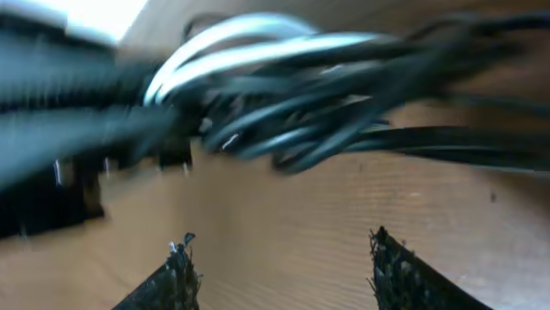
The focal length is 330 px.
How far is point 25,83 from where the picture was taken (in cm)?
10.4

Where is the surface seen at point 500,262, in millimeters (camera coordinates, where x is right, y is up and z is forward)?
(97, -46, 139)

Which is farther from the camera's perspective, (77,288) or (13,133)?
(77,288)

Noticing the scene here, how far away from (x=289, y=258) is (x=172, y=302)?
0.166 meters

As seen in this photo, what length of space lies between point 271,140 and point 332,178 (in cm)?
13.4

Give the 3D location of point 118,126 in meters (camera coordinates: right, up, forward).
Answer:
(-0.049, 0.009, 0.102)

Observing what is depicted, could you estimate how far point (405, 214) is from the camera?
17.4 centimetres

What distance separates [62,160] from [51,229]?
0.167ft

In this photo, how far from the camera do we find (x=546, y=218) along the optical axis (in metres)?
0.129

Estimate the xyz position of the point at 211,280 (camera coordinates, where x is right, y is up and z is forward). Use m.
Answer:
(-0.062, -0.122, 0.317)

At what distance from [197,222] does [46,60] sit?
0.274 meters

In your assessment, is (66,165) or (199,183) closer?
(66,165)

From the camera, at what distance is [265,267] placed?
257 mm

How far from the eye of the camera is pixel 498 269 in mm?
139

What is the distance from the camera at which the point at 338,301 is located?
200 mm

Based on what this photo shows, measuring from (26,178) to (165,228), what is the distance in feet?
1.081

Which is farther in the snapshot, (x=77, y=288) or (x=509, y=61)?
(x=77, y=288)

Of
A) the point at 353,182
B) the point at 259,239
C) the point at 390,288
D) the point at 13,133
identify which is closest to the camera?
the point at 390,288

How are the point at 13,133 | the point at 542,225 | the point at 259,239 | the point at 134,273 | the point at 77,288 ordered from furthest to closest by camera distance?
1. the point at 77,288
2. the point at 134,273
3. the point at 259,239
4. the point at 542,225
5. the point at 13,133

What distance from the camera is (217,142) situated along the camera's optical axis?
0.096 m

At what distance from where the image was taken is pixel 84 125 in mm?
103

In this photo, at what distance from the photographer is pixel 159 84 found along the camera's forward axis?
10.1cm

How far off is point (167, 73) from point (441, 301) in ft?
0.299
